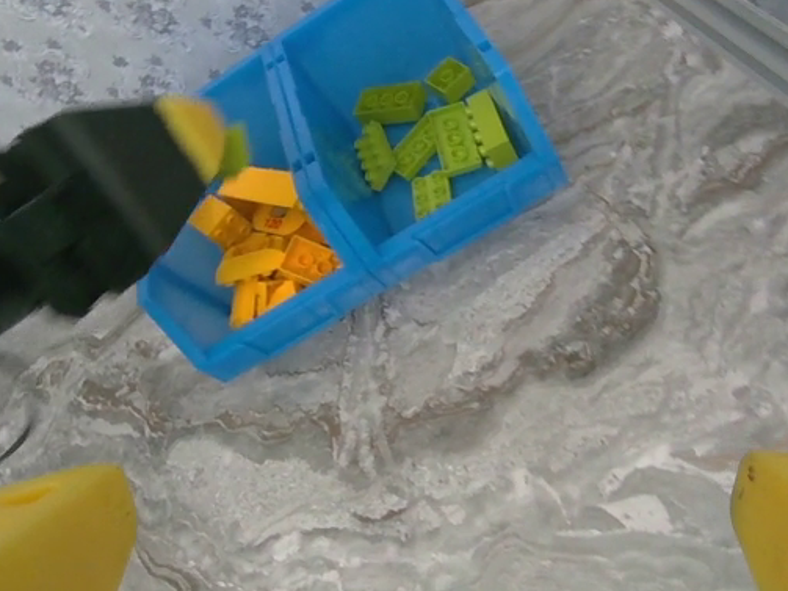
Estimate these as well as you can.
you're the gripper. is the central divider @ [317, 162] less than 60 cm from your fingertips? Write 1 for yes and 0 for no.
1
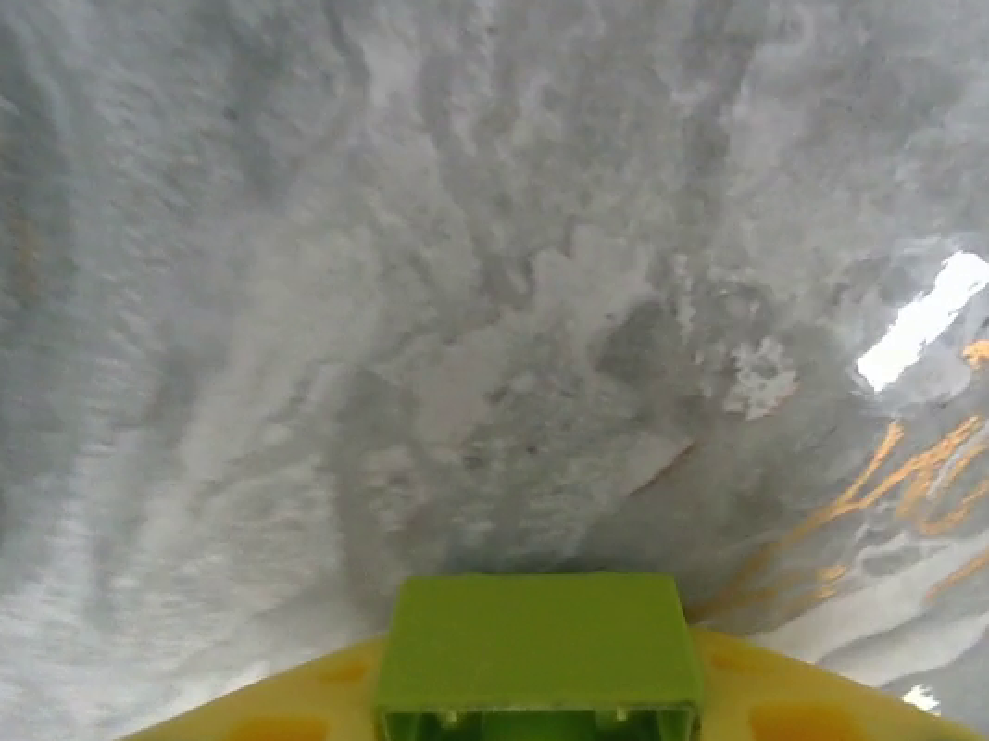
you're the gripper. is the olive-green brick @ [539, 691] less than 4 cm from your fingertips? Write 1 for yes and 0 for no.
1
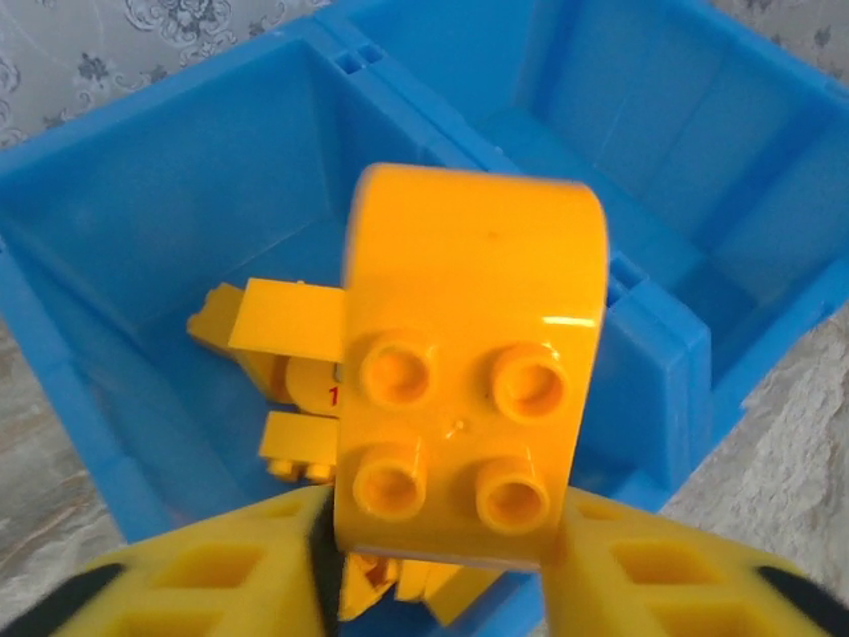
you're the gripper. is the orange brick @ [471, 332] less than 10 cm from your fingertips? Write 1 for yes and 0 for no.
1
